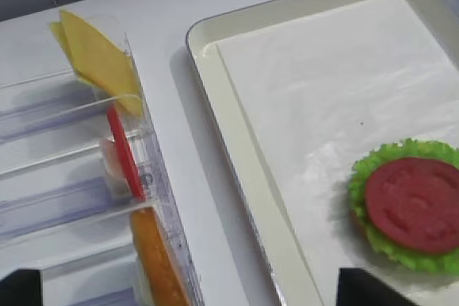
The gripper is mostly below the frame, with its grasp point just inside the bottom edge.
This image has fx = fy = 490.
Straight-line range from the fingertips to the tray at (292, 176): 32.0 cm.
Along where the gripper points, the separation between its tips and the red tomato slice at (421, 201) is 23.9 cm.
To reach the red tomato slice at (421, 201), the hand has to go right.
